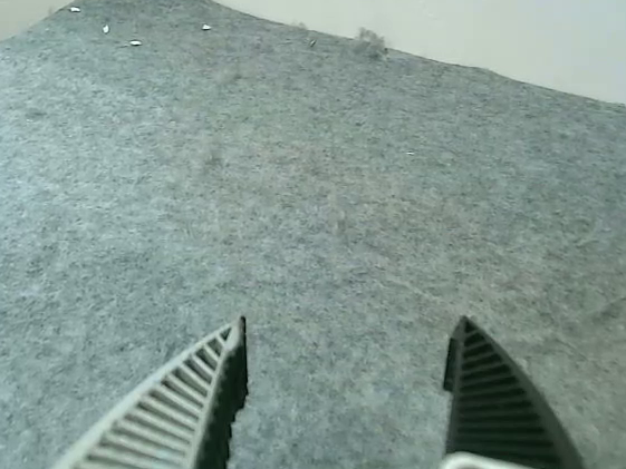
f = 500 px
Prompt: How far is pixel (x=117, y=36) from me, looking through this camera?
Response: I'd say 14.8 in.

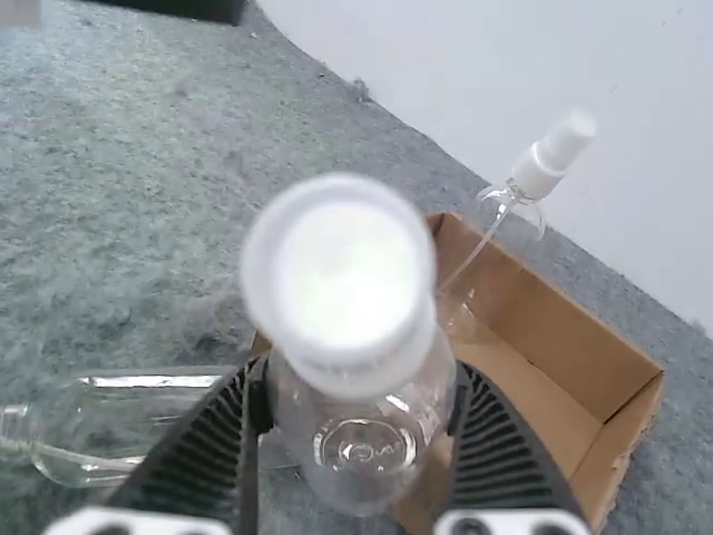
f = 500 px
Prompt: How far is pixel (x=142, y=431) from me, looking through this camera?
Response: I'd say 8.2 in.

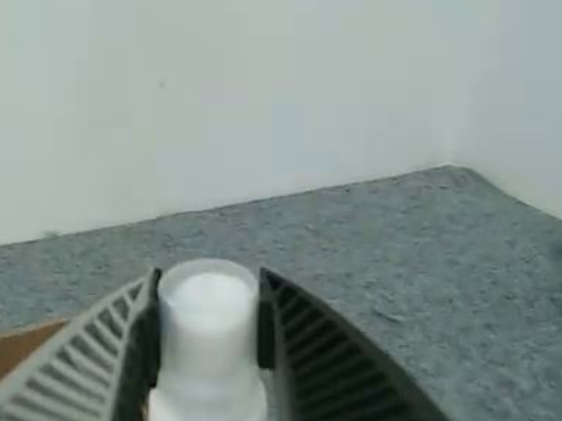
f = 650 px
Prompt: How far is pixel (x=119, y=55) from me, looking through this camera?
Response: I'd say 22.9 in.

